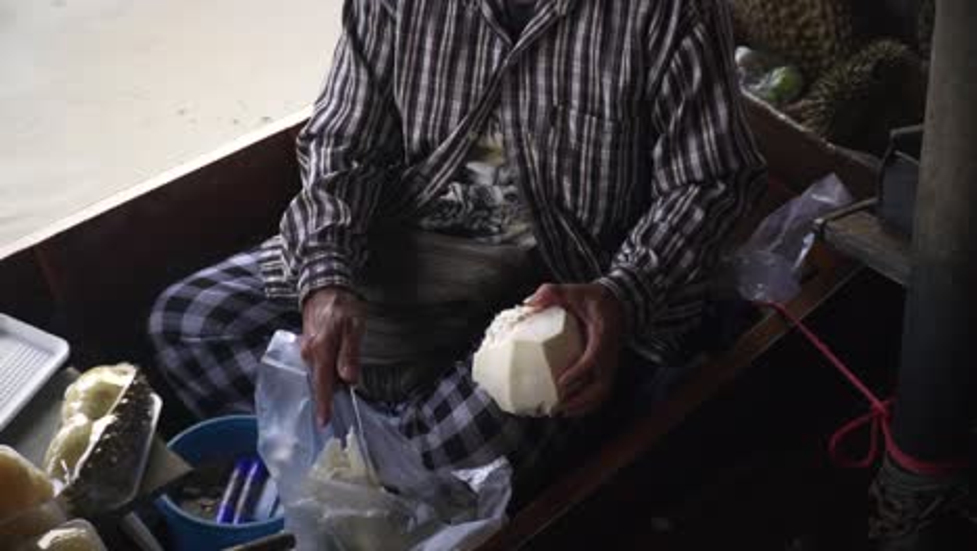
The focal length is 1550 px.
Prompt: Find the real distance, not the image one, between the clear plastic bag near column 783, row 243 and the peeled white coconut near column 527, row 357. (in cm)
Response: 65.4 cm

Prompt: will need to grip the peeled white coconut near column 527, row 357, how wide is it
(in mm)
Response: 134 mm

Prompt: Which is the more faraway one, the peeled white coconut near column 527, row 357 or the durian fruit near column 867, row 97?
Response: the durian fruit

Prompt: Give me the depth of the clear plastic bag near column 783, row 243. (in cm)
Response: 229.5 cm

